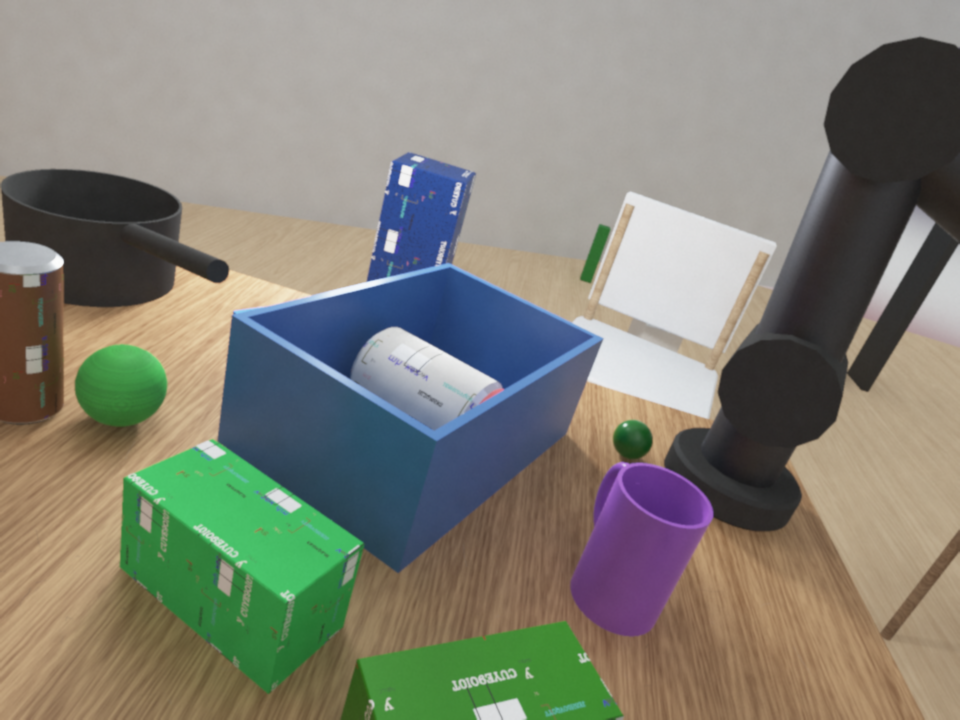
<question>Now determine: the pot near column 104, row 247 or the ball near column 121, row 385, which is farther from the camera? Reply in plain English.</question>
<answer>The pot is the more distant one.</answer>
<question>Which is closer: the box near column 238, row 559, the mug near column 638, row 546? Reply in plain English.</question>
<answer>The closer one is the box.</answer>
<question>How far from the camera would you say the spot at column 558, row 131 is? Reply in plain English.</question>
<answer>The spot at column 558, row 131 sits about 3.834 meters away.</answer>
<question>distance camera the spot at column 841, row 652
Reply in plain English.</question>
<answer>I'd estimate 0.542 meters.</answer>
